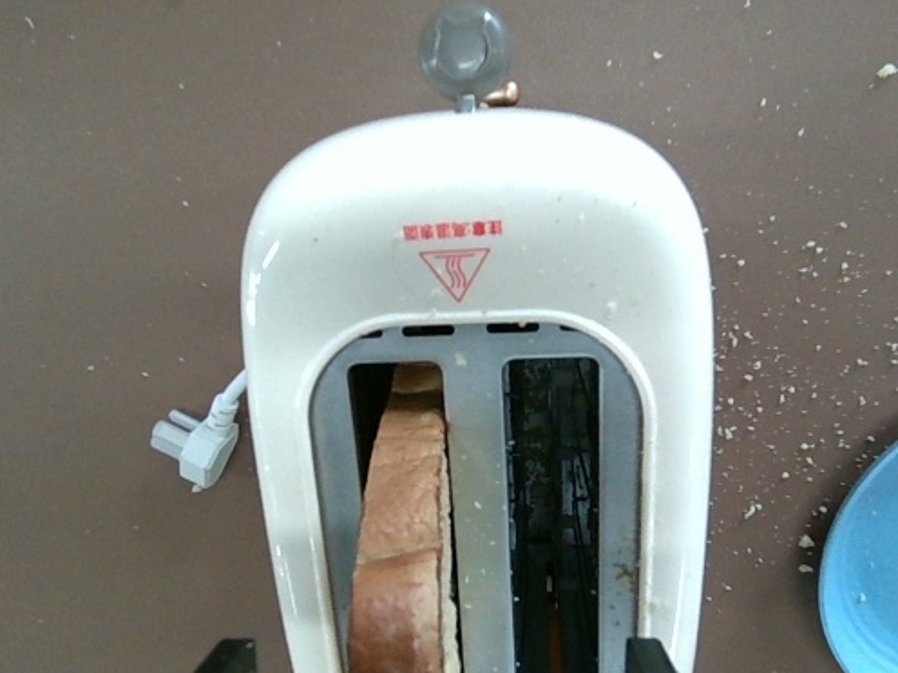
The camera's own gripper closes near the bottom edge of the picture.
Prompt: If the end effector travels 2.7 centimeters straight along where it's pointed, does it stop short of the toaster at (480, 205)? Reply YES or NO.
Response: NO

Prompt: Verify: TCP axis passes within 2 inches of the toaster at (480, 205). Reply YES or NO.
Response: NO

